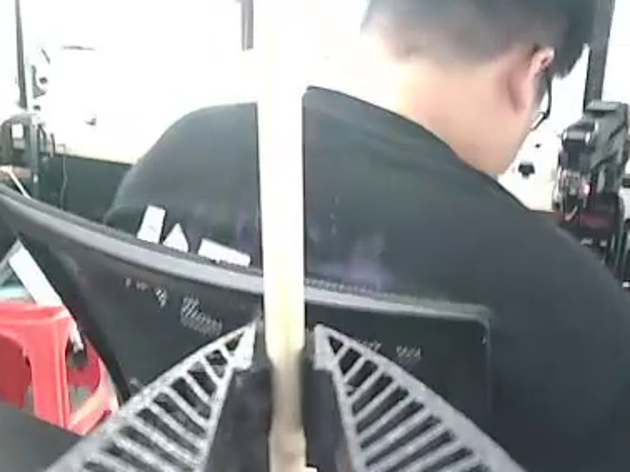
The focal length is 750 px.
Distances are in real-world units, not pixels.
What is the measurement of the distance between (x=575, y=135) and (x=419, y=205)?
604 mm

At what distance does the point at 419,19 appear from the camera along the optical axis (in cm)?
56.4

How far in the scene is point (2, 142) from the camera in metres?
1.733

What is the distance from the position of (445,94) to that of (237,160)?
0.553ft

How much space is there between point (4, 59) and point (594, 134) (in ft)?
4.822

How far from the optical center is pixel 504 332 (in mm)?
491

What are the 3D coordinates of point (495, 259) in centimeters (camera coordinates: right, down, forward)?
(12.1, 1.6, 50.5)

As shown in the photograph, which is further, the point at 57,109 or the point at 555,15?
the point at 57,109

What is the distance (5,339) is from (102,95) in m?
0.774

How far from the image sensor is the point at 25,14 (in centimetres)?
187.0

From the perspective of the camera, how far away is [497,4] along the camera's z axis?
1.780 feet

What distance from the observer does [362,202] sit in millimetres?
525

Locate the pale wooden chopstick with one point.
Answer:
[280, 157]

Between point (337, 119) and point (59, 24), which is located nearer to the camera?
point (337, 119)

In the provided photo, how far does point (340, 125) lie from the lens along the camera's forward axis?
557mm

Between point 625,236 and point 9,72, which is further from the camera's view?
point 9,72

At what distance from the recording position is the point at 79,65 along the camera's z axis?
2042 millimetres

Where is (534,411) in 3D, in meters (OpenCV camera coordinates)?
(0.142, 0.113, 0.492)
